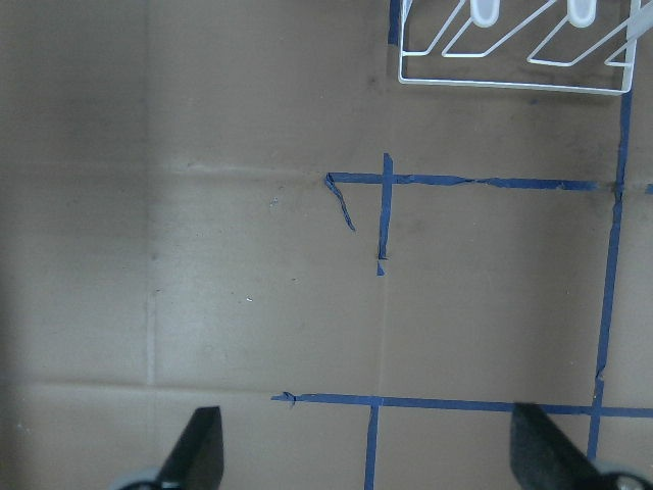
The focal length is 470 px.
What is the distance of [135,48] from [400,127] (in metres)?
0.284

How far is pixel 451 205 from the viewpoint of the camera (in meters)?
0.492

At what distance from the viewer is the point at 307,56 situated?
0.481 metres

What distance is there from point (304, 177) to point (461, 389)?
283 mm

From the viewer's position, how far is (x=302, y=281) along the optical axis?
1.657 ft

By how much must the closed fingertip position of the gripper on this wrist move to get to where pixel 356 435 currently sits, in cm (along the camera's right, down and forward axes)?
(1.9, 15.1, 36.1)

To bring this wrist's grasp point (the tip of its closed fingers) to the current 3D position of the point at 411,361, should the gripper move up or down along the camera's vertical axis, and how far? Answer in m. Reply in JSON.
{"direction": "down", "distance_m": 0.068}

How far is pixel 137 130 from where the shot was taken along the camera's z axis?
1.622 feet

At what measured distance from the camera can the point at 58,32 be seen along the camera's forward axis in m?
0.487

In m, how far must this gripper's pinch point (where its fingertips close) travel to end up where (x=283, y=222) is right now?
0.354

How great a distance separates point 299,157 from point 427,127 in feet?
0.440

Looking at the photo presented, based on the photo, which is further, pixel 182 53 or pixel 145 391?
pixel 145 391

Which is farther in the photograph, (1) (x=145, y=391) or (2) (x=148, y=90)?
(1) (x=145, y=391)

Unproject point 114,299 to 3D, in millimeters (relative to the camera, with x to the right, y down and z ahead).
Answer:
(-232, 59, 514)

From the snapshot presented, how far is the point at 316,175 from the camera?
493 mm

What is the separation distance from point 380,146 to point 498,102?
0.127 metres

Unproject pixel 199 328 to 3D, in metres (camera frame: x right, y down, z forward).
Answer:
(-0.140, 0.090, 0.514)

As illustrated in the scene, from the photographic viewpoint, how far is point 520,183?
487 mm

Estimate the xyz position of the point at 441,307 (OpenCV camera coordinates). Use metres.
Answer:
(0.119, 0.066, 0.503)

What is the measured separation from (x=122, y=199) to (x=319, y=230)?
0.693 ft

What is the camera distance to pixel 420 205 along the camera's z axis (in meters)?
0.493

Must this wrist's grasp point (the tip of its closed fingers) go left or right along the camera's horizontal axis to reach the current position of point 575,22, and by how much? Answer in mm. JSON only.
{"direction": "right", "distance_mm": 156}

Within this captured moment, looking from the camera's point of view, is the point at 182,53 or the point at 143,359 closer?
the point at 182,53

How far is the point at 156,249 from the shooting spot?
507 millimetres

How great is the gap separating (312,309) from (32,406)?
336 millimetres
